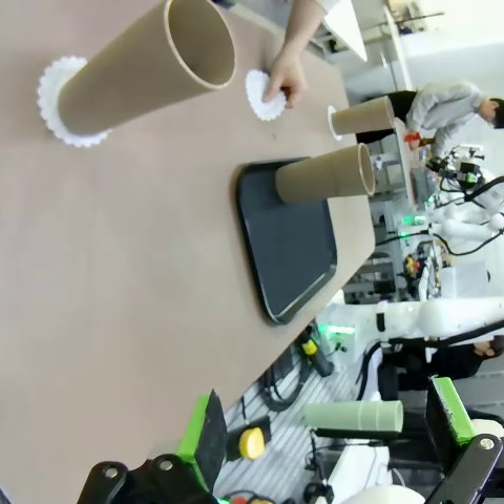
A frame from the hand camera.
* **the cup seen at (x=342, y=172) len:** 7 inches
